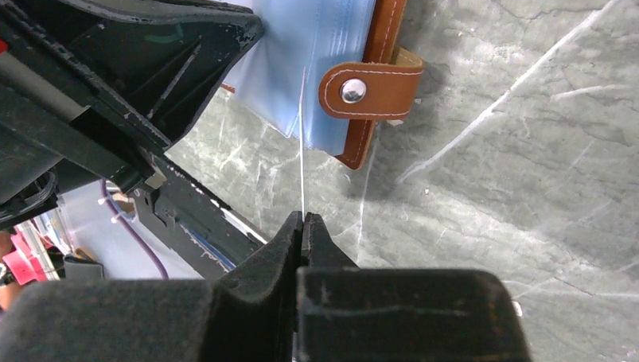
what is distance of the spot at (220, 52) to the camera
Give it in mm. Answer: Relative to the camera, the spot at (220, 52) sits at a depth of 167 mm.
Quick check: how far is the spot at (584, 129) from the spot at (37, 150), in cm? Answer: Between the spot at (584, 129) and the spot at (37, 150), the distance is 19.3 cm.
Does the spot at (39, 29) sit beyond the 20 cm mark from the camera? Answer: nope
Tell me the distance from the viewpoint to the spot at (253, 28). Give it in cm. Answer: The spot at (253, 28) is at a depth of 17.0 cm.
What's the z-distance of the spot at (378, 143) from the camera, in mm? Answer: The spot at (378, 143) appears at a camera distance of 174 mm.
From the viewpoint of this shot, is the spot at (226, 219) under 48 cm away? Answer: yep
